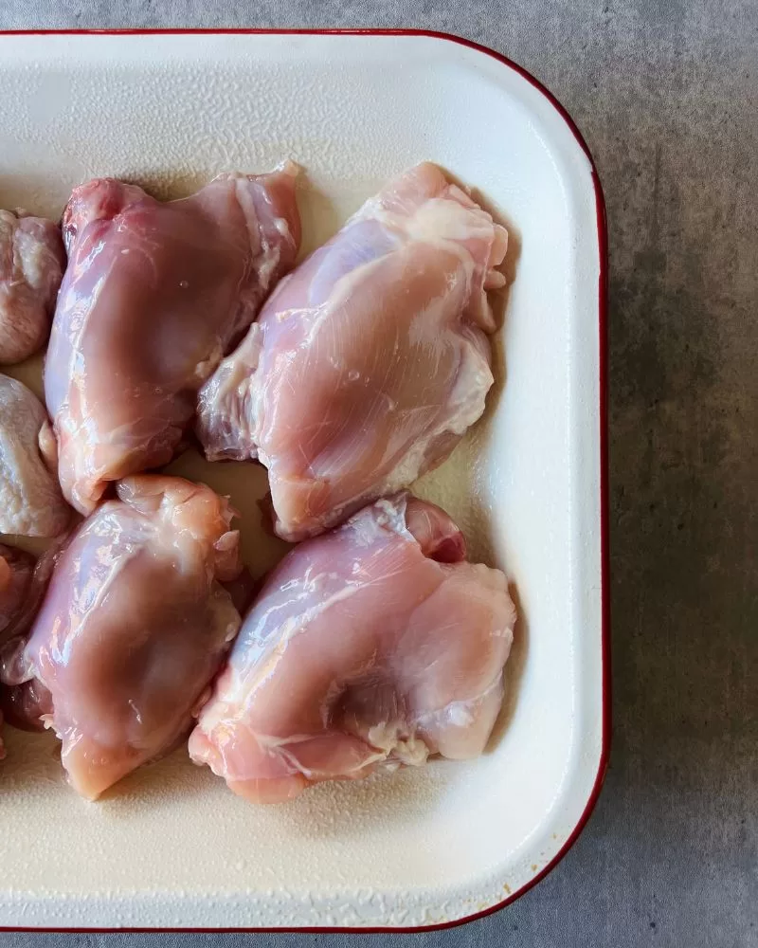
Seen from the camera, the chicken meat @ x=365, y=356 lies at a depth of 36 centimeters.
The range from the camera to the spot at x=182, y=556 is 36 centimeters.
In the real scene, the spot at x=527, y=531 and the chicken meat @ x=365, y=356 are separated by 7 centimeters, point to point.
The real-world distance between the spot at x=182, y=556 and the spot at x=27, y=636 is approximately 6 centimeters.
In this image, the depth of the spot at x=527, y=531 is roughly 36 centimeters.
